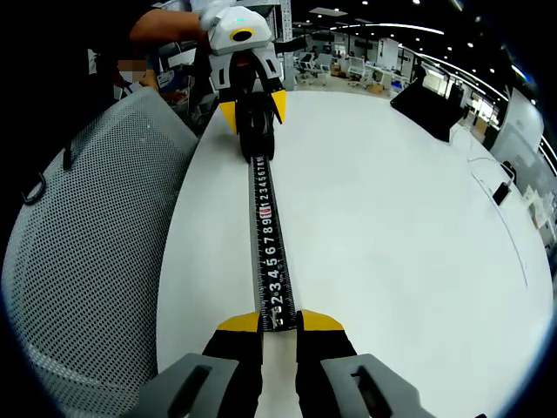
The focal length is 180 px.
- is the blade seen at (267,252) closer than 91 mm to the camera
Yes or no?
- no
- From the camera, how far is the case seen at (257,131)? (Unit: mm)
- roughly 208 mm
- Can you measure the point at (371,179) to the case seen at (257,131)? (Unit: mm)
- roughly 154 mm
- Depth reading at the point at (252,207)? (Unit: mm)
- roughly 180 mm
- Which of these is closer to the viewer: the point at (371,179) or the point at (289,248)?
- the point at (289,248)
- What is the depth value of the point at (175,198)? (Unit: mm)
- roughly 233 mm
